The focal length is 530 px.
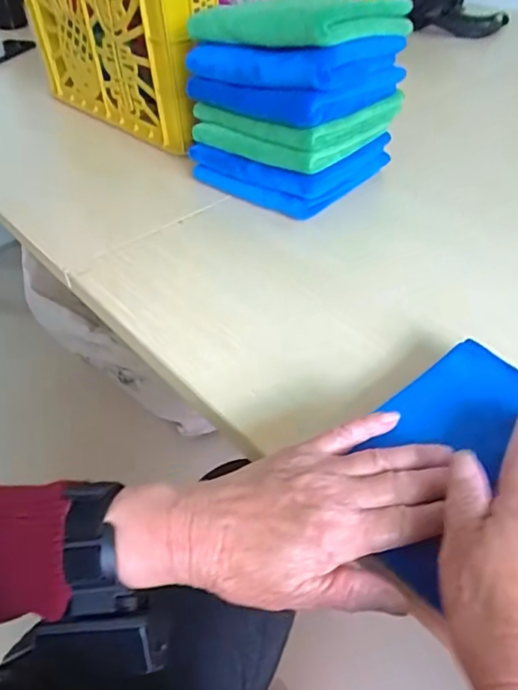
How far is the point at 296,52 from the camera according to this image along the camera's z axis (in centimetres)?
49.6

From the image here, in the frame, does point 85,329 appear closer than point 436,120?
No

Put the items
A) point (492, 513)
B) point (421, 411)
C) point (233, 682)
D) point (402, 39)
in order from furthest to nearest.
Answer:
point (402, 39) > point (233, 682) > point (421, 411) > point (492, 513)

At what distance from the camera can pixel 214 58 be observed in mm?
548

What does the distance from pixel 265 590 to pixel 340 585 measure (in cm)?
3.7

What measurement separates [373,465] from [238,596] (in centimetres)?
9.9

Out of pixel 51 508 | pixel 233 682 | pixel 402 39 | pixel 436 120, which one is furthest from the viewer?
pixel 436 120

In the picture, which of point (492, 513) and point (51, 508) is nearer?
point (492, 513)

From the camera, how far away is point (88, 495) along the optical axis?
0.929 ft

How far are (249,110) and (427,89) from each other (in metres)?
0.73

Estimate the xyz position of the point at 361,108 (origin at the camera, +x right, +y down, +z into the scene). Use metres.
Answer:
(0.110, -0.253, 0.559)

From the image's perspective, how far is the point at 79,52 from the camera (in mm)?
815

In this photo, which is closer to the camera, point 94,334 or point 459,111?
point 459,111

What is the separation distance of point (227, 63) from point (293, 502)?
0.47 metres

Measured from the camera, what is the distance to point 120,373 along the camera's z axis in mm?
1269

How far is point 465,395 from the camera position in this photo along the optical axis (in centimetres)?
36.6

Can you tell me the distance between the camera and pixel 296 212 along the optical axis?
592 millimetres

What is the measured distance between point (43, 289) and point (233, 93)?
92.6 centimetres

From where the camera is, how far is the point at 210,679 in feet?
1.36

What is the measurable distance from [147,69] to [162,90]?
0.03 meters

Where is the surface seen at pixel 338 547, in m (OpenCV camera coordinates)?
(0.040, 0.101, 0.265)

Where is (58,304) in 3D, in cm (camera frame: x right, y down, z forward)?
(-50.0, -10.0, 132.5)

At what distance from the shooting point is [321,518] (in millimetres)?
269
